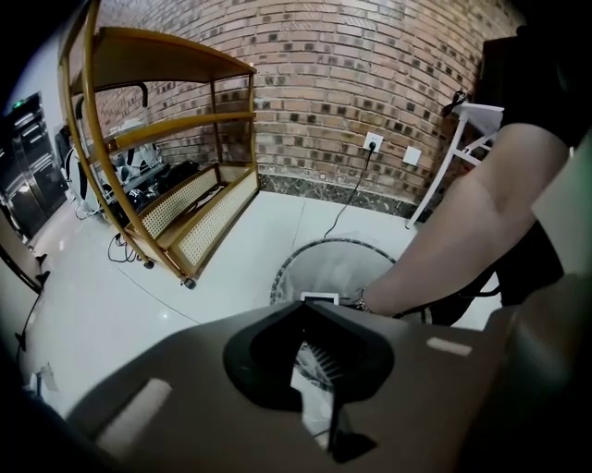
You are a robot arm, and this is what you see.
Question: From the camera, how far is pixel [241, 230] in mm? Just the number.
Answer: 598

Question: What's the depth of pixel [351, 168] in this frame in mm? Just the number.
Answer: 700

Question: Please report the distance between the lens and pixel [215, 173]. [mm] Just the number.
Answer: 737

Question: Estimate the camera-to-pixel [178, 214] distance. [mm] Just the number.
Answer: 543

